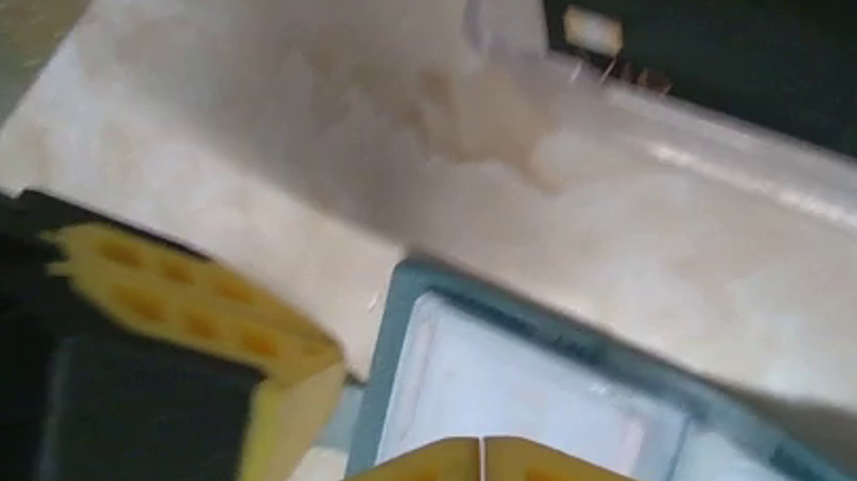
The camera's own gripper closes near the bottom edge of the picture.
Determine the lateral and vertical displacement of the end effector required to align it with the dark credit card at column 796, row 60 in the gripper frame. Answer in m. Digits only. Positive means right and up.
[0.050, 0.030]
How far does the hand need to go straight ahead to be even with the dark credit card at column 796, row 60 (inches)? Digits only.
2.3
